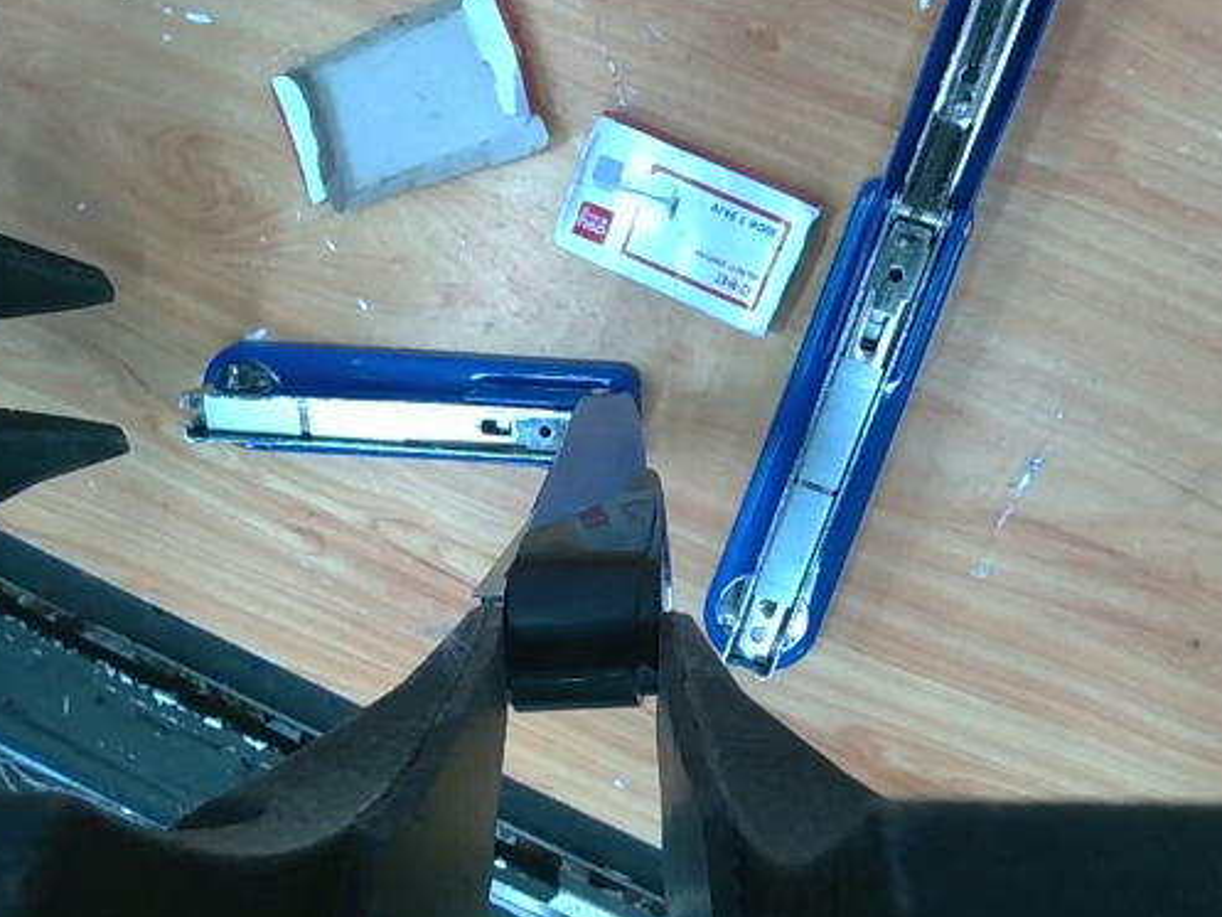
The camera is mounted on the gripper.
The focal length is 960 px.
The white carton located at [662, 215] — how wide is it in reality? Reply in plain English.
3.8 cm wide.
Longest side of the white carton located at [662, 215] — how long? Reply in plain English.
6.6 cm or so.
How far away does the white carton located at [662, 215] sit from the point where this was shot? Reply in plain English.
I'd say 26.9 cm.
